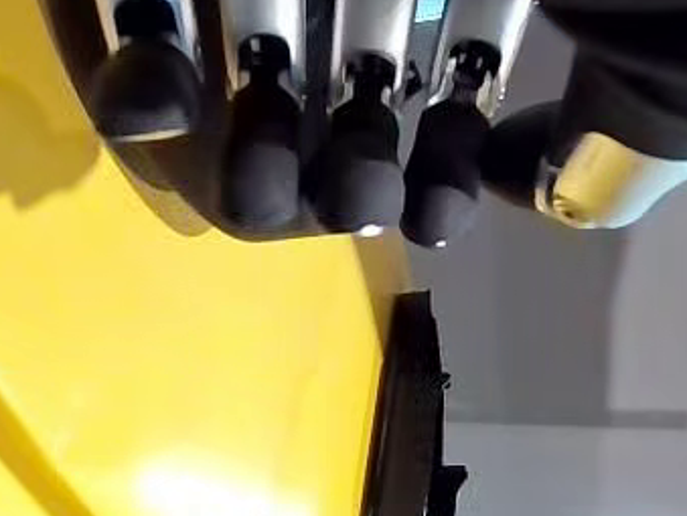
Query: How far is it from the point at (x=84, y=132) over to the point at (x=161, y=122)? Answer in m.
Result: 0.07 m
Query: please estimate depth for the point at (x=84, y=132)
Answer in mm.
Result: 159 mm
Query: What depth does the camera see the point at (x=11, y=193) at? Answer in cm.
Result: 14 cm
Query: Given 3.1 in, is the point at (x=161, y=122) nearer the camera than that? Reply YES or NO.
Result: NO
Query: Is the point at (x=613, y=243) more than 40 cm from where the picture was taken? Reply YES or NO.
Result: YES
